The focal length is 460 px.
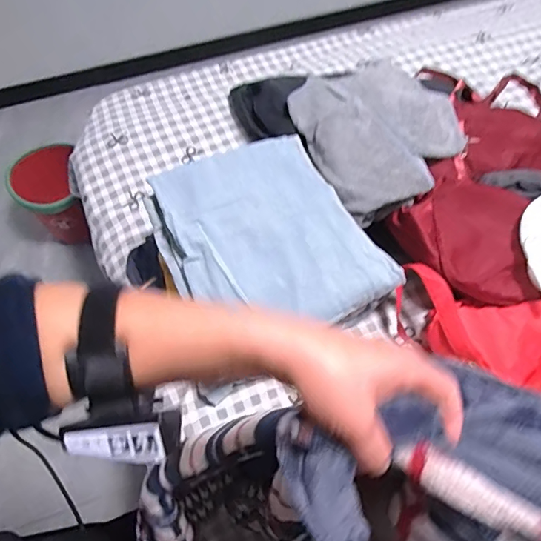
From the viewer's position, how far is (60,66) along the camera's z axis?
1.795 meters

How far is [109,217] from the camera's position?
834 mm

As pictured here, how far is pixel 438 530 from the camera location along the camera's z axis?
0.892ft

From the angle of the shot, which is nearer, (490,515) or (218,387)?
(490,515)

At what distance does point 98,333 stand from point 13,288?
0.174ft

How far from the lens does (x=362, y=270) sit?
65.6cm

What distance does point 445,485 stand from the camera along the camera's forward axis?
0.257 metres

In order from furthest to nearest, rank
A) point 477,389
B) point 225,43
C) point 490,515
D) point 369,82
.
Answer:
point 225,43, point 369,82, point 477,389, point 490,515

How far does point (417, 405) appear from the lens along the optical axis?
0.926ft

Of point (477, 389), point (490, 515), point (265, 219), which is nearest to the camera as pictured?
point (490, 515)

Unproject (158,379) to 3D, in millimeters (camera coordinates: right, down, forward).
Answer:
(-65, 63, 267)

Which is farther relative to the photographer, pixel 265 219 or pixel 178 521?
pixel 265 219

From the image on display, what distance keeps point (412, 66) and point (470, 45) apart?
15.0 cm

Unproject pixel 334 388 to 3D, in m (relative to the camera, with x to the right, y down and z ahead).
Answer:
(0.036, 0.066, 0.256)

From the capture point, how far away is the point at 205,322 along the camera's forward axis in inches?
10.44

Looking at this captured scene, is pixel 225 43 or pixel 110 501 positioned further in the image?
pixel 225 43

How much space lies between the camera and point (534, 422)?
0.893 feet

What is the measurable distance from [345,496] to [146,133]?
2.589 feet

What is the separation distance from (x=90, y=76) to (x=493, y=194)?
1158mm

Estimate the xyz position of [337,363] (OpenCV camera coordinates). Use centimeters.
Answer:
(3.8, 5.3, 26.1)

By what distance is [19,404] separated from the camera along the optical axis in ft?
0.811

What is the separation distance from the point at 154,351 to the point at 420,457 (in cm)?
16.6

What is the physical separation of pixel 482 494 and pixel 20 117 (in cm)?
144.2
